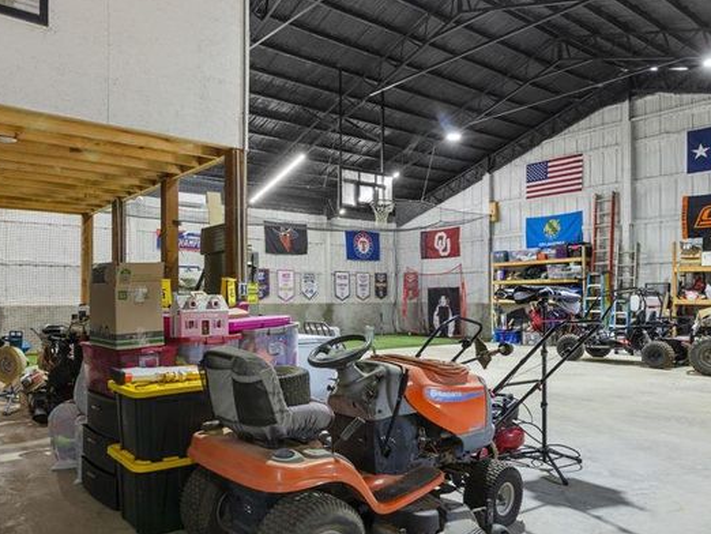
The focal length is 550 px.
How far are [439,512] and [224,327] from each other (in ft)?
7.06

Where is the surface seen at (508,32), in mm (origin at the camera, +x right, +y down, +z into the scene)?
(3064, -4798, 12004)

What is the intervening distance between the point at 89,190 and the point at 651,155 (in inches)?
517

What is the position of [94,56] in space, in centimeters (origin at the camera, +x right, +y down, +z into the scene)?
(-208, -168, 423)

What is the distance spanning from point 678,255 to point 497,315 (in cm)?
511

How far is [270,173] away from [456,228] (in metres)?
6.48

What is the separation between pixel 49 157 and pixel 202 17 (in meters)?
2.18

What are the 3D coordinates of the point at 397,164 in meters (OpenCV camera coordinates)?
(1.18, -3.11, 17.23)

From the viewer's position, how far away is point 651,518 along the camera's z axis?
335 centimetres

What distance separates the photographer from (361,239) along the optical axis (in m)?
18.8

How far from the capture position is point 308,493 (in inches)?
87.7

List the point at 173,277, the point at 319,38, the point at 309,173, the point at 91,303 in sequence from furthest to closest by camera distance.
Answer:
the point at 309,173, the point at 319,38, the point at 173,277, the point at 91,303

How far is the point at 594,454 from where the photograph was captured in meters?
4.65

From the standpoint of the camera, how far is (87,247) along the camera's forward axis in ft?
27.8

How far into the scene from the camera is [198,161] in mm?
5719

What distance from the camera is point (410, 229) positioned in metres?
18.5

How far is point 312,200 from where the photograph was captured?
17.9 meters

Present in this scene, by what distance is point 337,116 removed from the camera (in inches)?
552

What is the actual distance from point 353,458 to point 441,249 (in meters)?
16.5

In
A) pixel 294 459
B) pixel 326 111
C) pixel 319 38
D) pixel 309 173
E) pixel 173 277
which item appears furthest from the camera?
pixel 309 173

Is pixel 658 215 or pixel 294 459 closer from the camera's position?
pixel 294 459

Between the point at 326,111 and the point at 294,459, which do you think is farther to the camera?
the point at 326,111

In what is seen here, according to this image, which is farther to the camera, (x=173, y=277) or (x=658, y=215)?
(x=658, y=215)
